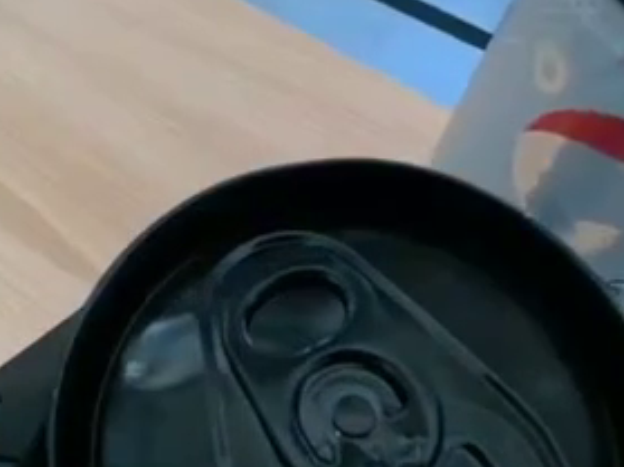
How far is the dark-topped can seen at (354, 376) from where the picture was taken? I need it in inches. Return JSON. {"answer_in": 2.9}
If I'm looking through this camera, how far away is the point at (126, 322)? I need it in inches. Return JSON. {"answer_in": 3.1}
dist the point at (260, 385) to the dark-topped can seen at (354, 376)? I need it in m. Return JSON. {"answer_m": 0.010}
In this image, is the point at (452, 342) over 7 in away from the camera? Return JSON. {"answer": false}
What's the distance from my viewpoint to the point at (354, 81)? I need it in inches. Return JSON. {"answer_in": 12.1}
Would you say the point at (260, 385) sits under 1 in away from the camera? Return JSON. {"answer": false}
